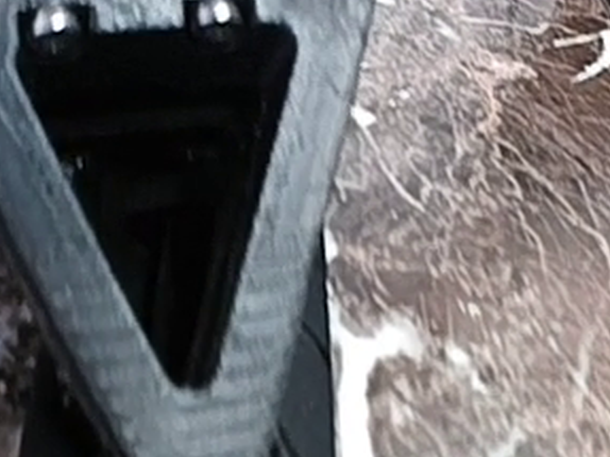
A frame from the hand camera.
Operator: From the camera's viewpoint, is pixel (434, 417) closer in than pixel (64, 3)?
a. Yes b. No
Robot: b
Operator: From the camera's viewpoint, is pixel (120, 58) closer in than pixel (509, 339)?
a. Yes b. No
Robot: a
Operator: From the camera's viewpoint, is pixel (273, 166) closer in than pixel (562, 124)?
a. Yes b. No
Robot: a
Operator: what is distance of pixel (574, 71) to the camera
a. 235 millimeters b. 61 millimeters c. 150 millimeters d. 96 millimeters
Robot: a
